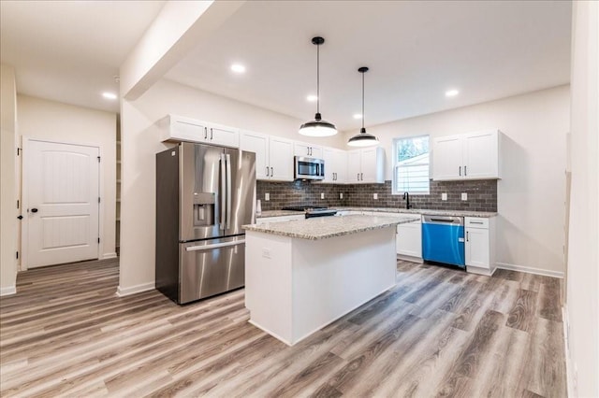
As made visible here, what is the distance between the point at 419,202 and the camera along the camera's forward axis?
17.5 feet

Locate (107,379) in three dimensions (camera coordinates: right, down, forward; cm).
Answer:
(-126, 119, 178)

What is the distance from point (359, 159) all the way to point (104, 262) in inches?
209

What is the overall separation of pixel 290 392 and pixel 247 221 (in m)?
2.19

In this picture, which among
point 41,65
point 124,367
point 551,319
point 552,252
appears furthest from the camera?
point 552,252

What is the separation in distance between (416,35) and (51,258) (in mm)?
6203

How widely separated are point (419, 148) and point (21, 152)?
6.84m

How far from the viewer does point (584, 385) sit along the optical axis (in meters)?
0.96

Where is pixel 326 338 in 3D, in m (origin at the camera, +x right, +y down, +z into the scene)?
(0.22, 1.17, 2.27)

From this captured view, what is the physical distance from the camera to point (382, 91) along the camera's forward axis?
160 inches

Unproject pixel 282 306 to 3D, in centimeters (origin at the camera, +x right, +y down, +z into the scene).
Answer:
(-14, 90, 227)

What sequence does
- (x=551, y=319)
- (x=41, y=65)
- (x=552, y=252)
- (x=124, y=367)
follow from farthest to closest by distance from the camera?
(x=552, y=252)
(x=41, y=65)
(x=551, y=319)
(x=124, y=367)

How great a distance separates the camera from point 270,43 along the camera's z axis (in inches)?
109

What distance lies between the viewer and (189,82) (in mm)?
3768

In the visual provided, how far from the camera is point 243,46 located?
2.84 meters

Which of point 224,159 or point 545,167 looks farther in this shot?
point 545,167

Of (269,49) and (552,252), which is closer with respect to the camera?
(269,49)

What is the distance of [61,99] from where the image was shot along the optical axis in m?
4.45

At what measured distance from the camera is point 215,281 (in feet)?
10.5

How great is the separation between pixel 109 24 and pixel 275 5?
1.62m

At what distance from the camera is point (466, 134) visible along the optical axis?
4.43 m

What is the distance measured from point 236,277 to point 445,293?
8.36 feet

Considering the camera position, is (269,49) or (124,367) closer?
(124,367)
